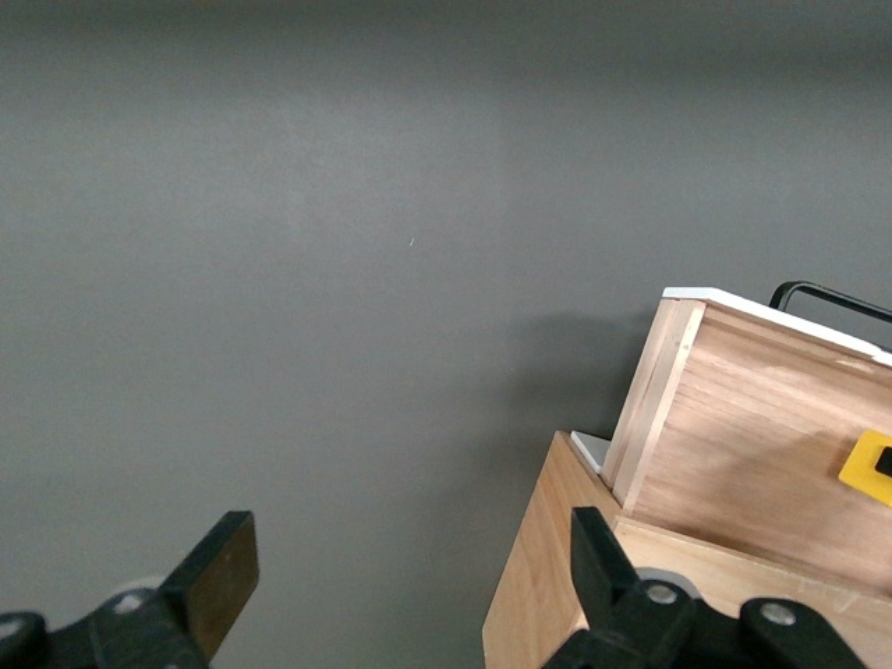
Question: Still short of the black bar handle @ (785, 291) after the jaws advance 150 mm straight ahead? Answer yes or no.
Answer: Yes.

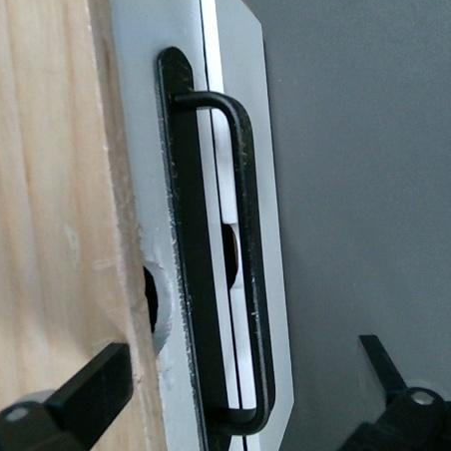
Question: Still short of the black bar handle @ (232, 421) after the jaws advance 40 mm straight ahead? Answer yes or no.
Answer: No.

